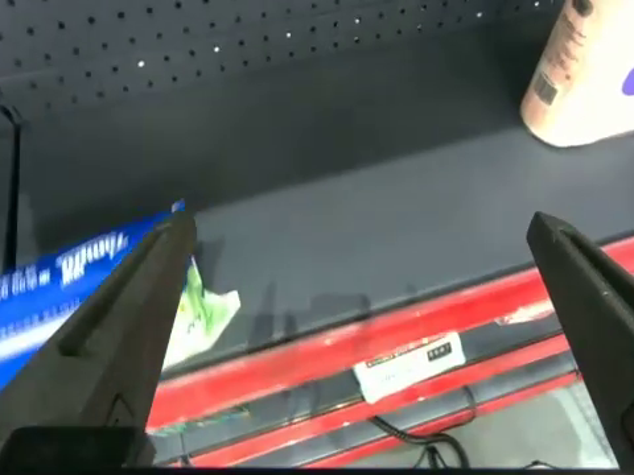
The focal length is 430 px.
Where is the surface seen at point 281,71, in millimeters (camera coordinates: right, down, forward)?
(-40, -187, 487)

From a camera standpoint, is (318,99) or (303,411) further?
(303,411)

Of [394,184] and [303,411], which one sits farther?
[303,411]

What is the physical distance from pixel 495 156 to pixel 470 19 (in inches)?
7.98

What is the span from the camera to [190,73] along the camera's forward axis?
47.8 cm

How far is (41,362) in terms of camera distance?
0.234 feet

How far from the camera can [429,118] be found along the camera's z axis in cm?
43.8

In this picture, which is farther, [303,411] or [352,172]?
[303,411]

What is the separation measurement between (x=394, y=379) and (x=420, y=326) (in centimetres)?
36.0

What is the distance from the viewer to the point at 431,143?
0.421 meters

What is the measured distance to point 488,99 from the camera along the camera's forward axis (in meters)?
0.447

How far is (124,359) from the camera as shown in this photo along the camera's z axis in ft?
0.256

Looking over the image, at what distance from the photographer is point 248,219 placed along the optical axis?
389 millimetres

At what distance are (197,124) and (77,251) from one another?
22.4 cm

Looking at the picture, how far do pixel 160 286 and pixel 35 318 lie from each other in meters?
0.205

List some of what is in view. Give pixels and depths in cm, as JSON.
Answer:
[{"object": "blue wipes", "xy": [1, 297], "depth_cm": 24.9}]

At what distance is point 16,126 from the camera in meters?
0.473

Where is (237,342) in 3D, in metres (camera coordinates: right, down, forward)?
(-0.062, 0.082, 0.331)
